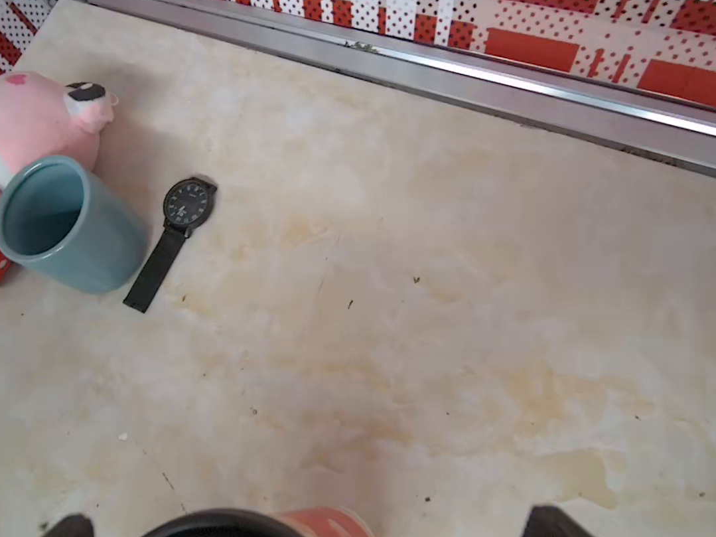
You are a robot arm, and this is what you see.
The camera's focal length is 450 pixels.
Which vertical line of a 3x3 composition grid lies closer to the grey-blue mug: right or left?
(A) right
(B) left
B
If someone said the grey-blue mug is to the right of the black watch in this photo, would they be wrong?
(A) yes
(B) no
A
